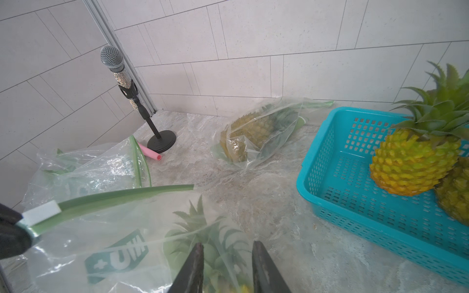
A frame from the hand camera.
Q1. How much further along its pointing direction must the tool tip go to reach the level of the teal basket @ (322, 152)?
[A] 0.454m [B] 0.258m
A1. [B] 0.258m

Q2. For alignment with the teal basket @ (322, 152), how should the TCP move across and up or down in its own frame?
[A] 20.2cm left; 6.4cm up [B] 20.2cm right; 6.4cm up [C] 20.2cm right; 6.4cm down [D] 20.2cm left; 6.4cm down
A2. [C] 20.2cm right; 6.4cm down

